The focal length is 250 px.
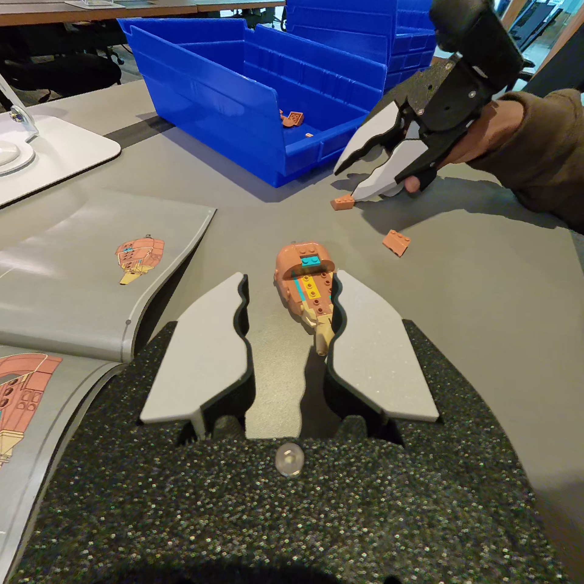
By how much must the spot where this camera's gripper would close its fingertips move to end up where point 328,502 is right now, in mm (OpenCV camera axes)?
(7, 47, -100)

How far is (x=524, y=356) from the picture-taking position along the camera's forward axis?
0.666ft

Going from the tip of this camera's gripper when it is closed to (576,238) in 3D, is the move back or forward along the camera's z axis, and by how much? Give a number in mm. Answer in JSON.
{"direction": "forward", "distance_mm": 175}

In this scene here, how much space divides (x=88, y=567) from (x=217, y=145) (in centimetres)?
38.8

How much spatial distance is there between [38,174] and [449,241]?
0.463 m

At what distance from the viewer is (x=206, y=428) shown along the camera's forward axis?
0.066 meters

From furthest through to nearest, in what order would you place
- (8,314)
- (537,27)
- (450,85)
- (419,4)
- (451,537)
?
(537,27)
(419,4)
(450,85)
(8,314)
(451,537)

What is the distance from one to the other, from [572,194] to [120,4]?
2118 mm

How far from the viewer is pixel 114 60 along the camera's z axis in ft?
9.599

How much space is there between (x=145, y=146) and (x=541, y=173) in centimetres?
50.2

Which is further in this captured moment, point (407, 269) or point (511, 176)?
point (511, 176)

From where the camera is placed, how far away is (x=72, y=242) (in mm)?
206

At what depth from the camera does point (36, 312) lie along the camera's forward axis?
6.19 inches

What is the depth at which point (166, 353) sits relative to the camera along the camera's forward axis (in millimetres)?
79

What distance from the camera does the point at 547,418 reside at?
175mm

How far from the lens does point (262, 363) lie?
0.176m

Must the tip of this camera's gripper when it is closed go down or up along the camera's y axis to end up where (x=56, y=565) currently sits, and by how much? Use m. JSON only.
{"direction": "down", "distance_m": 0.052}

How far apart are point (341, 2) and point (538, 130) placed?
0.479 metres

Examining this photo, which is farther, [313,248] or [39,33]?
[39,33]

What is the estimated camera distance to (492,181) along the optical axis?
0.386 meters

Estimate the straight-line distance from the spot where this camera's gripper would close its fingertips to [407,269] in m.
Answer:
0.158

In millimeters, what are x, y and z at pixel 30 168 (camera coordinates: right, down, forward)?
(-290, -137, 272)

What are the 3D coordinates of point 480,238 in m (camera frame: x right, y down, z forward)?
(0.226, -0.064, 0.293)

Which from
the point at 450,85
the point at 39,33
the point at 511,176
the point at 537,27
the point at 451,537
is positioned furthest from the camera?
the point at 537,27

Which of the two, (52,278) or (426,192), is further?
(426,192)

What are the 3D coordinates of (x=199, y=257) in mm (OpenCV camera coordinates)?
(-86, -32, 228)
